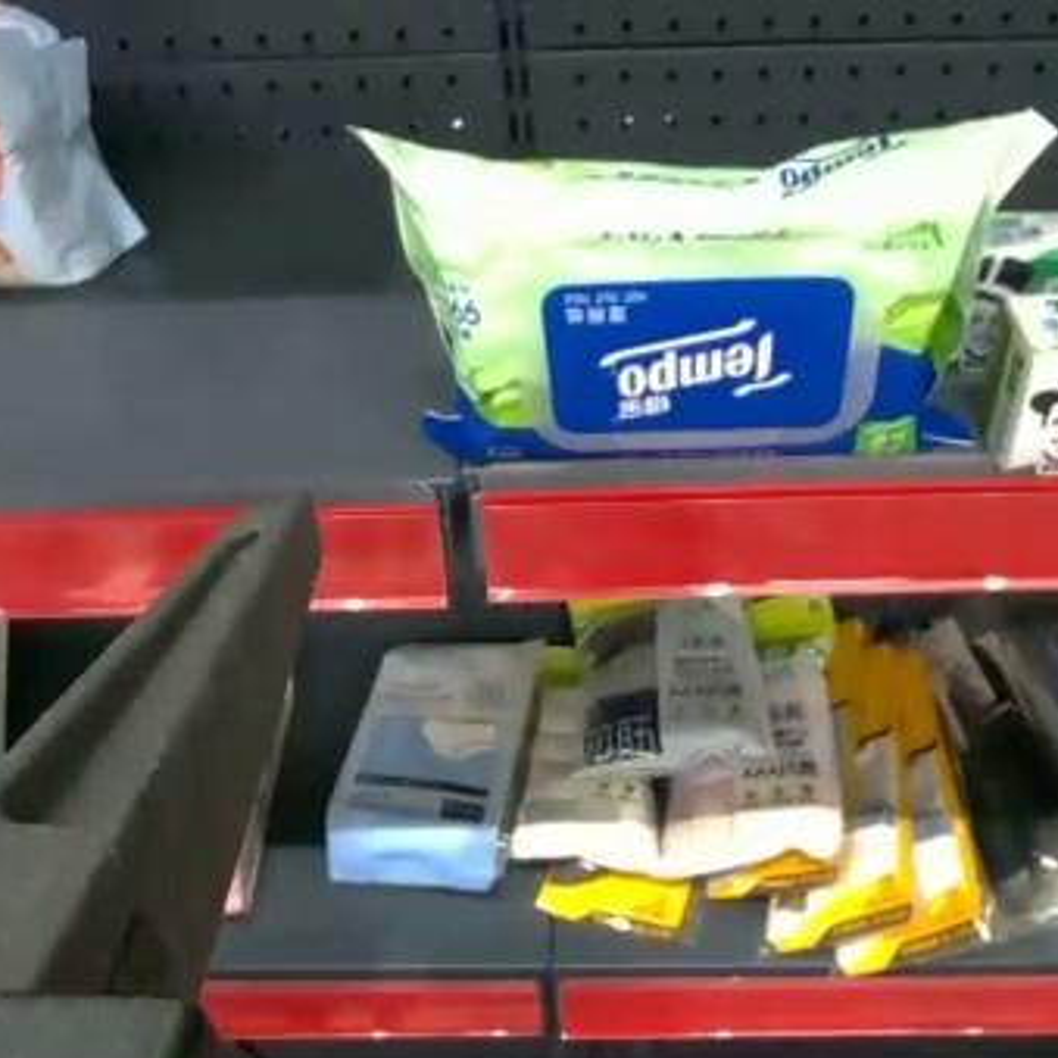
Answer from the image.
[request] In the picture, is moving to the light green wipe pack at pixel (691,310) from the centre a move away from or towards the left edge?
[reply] away from
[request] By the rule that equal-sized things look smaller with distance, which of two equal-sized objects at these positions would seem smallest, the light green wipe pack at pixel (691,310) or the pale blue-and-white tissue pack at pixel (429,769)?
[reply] the pale blue-and-white tissue pack
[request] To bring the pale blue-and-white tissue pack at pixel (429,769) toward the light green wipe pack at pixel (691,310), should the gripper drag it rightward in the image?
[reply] yes
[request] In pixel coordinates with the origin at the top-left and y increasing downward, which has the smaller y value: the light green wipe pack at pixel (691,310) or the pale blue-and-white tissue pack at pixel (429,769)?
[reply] the light green wipe pack
